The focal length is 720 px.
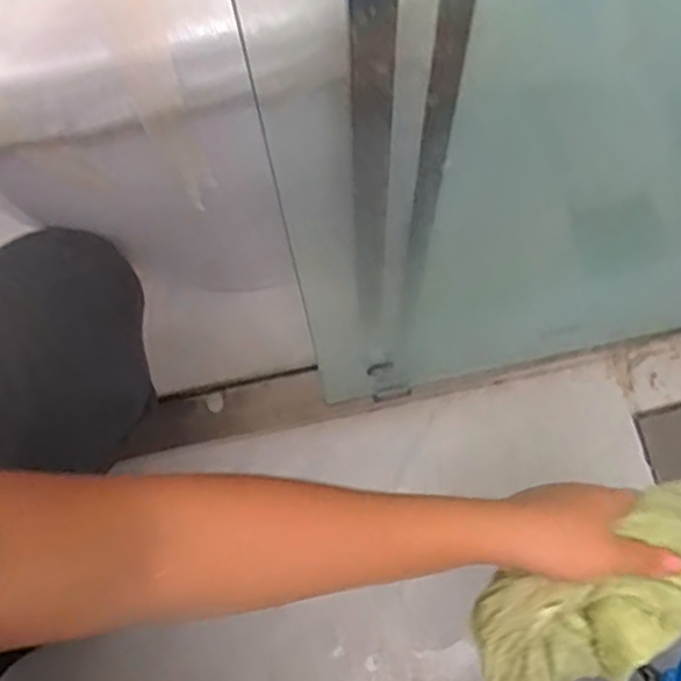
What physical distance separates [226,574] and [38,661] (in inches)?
17.26

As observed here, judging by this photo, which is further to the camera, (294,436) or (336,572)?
(294,436)

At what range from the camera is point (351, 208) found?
1.572 feet

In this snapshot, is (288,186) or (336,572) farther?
(288,186)

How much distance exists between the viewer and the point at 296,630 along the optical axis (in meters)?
0.705

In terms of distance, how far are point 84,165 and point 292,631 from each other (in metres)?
0.493

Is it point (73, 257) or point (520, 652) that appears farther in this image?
point (73, 257)

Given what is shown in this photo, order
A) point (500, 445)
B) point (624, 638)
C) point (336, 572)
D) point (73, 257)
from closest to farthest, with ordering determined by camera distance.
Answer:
point (336, 572) < point (624, 638) < point (73, 257) < point (500, 445)

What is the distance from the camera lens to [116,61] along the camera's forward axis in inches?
13.43

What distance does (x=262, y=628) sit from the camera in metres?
0.707

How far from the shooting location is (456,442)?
769 millimetres

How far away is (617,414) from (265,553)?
0.502m

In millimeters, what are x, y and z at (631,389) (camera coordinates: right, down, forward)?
(309, 53, 767)

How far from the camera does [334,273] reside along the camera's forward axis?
1.811 feet

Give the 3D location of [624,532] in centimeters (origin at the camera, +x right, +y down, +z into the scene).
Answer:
(17.4, 11.8, 43.7)

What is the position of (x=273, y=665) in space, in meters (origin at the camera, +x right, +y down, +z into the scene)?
(-0.066, 0.319, 0.694)

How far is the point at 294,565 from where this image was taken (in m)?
0.373

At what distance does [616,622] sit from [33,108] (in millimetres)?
432

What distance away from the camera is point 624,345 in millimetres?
776

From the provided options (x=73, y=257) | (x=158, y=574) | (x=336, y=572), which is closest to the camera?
(x=158, y=574)

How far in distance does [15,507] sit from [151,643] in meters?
0.459

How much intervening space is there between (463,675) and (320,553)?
384mm

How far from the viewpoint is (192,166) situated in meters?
0.440
